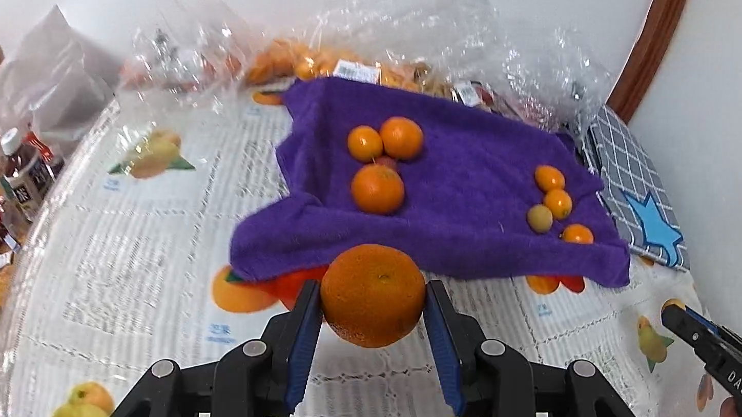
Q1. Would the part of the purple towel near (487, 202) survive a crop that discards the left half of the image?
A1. Yes

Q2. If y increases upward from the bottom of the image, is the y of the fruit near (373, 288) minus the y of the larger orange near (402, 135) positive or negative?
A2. Negative

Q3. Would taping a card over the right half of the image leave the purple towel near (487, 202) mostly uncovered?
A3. No

